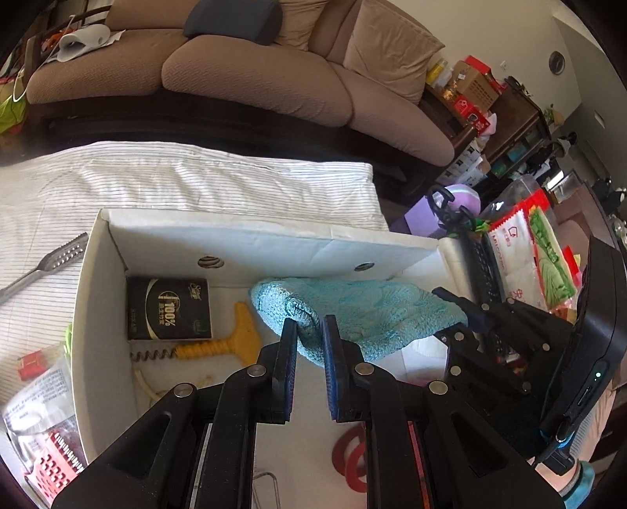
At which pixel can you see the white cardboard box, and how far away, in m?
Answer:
(270,239), 0.165 m
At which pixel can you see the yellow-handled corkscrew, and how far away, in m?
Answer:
(220,341), 0.192 m
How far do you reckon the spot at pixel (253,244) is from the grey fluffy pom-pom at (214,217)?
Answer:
I don't see the grey fluffy pom-pom anywhere in the frame.
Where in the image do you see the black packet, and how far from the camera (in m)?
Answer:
(169,308), 0.167 m
